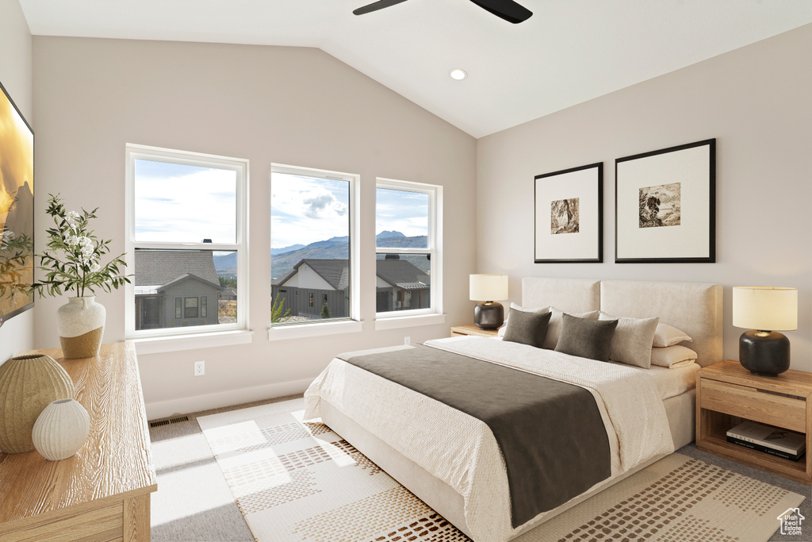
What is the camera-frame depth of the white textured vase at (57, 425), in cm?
101.8
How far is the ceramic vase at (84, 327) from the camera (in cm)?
209.0
